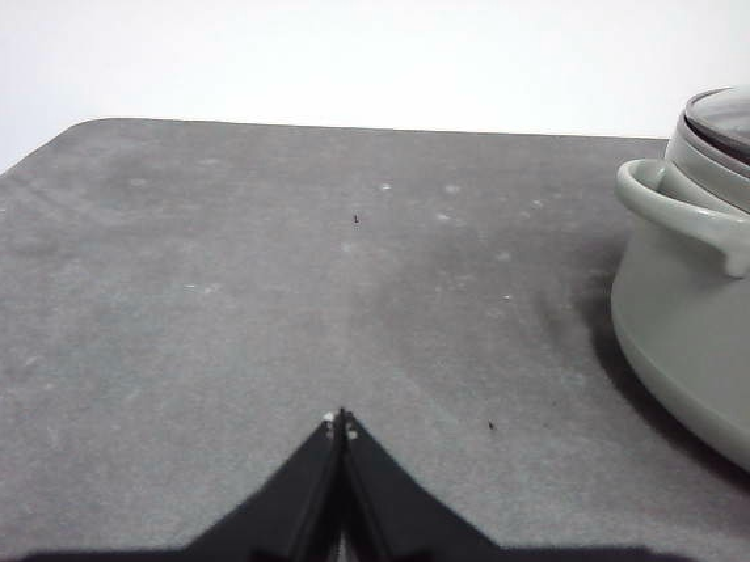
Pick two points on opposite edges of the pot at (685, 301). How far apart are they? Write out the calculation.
Physical size: about 15.0 cm
Edges: (679, 114), (679, 422)
Apparent size = 422 - 114 = 308 px
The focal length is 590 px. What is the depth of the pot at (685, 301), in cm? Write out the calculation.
Depth = focal length * physical size / apparent size = 590 * 15.0 / 308 = 28.7 cm
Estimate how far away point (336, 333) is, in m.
0.367
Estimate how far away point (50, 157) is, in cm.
61.2
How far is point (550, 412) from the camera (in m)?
0.313
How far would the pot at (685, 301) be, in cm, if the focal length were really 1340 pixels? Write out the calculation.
Depth = focal length * physical size / apparent size = 1340 * 15.0 / 308 = 65.3 cm
